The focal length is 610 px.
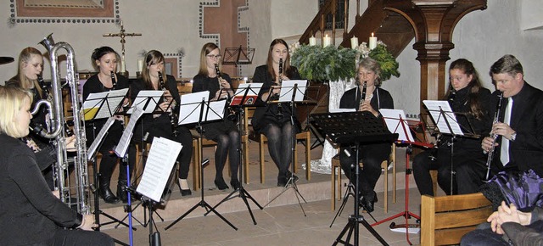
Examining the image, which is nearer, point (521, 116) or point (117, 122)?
point (521, 116)

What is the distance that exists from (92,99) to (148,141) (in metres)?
1.09

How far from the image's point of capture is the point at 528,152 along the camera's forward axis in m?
4.38

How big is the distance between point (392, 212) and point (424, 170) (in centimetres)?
53

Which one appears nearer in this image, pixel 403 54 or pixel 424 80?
pixel 424 80

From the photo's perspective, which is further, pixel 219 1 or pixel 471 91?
pixel 219 1

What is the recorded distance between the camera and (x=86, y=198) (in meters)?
3.87

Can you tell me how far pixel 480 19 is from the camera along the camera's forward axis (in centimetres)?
682

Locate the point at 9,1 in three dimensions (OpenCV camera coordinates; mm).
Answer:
(-4169, -1939, 9734)

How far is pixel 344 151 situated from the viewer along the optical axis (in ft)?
17.6

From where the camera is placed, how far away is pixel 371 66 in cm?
545

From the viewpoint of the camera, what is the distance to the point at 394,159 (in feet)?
17.9

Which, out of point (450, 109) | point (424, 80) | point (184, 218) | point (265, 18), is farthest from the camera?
point (265, 18)

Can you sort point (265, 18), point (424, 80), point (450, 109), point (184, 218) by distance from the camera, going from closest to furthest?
point (450, 109) → point (184, 218) → point (424, 80) → point (265, 18)

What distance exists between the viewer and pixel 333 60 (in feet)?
20.0

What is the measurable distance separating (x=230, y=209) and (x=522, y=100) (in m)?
2.59

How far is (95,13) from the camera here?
1032 centimetres

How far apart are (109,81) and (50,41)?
177 cm

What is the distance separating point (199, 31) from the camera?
11070mm

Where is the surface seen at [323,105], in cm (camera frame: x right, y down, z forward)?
(66, -22, 768)

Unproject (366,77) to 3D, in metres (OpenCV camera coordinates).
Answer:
(0.85, -0.40, 5.44)

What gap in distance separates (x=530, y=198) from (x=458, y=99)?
215 centimetres

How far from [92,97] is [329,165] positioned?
2.78 m
